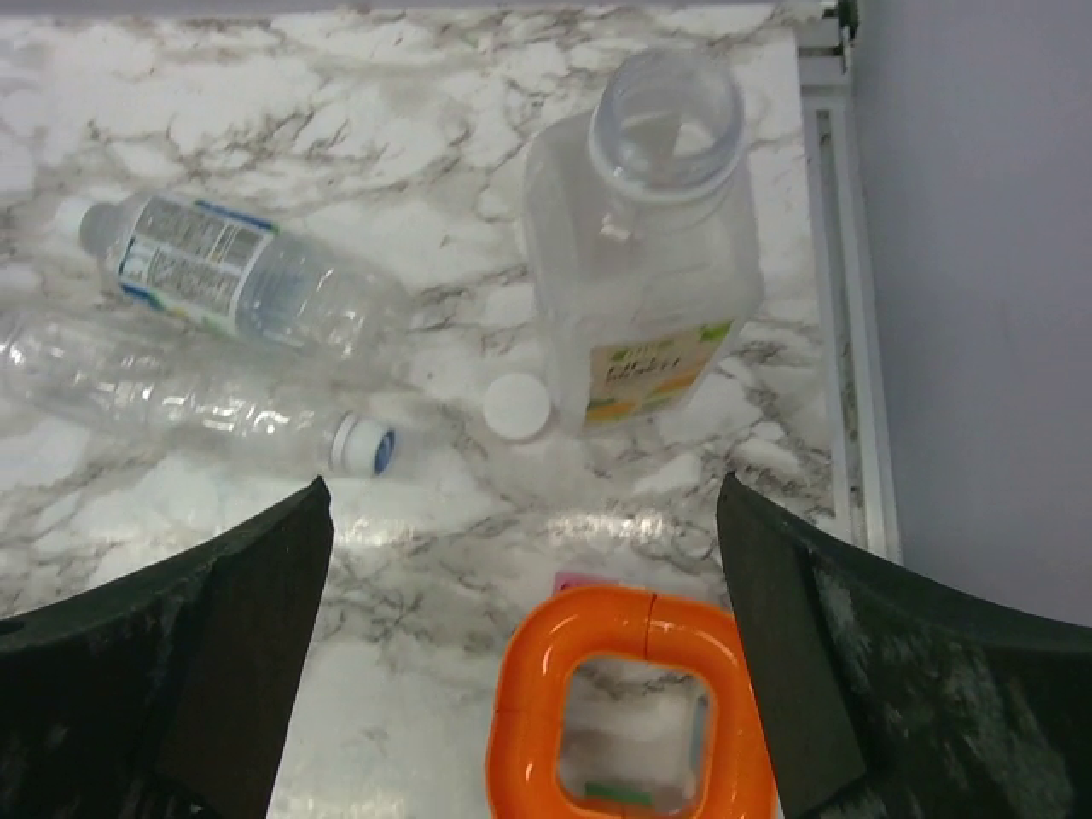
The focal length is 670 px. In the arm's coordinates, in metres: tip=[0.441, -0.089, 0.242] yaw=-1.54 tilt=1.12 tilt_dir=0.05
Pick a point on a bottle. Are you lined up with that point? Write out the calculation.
Bottle: pixel (638, 212)
Spot straight below the gripper: (553, 551)
Offset right in the image ≈ 0.030 m
Offset up in the image ≈ 0.080 m
Image right, in the arm's axes = (cos(yaw), sin(yaw)) = (cos(-1.54), sin(-1.54)) = (0.031, -1.000)
Image up, in the arm's axes = (-sin(yaw), cos(yaw)) = (1.000, 0.031)
Move = offset right × image right + offset up × image up = 0.030 × (0.031, -1.000) + 0.080 × (1.000, 0.031) = (0.081, -0.028) m
Target = tip + move = (0.441, -0.089) + (0.081, -0.028) = (0.522, -0.117) m
Distance to move = √(0.081² + (-0.028)²) = 0.086 m
Lined up (within 0.02 m)? 0.086 ≥ 0.02, so no
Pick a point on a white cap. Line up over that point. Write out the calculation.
White cap: pixel (517, 400)
Spot straight below the gripper: (553, 551)
Offset right in the image ≈ -0.018 m
Offset up in the image ≈ 0.082 m
Image right, in the arm's axes = (cos(yaw), sin(yaw)) = (cos(-1.54), sin(-1.54)) = (0.031, -1.000)
Image up, in the arm's axes = (-sin(yaw), cos(yaw)) = (1.000, 0.031)
Move = offset right × image right + offset up × image up = -0.018 × (0.031, -1.000) + 0.082 × (1.000, 0.031) = (0.081, 0.021) m
Target = tip + move = (0.441, -0.089) + (0.081, 0.021) = (0.522, -0.068) m
Distance to move = √(0.081² + 0.021²) = 0.084 m
Lined up before moving (within 0.02 m)? 0.084 ≥ 0.02, so no
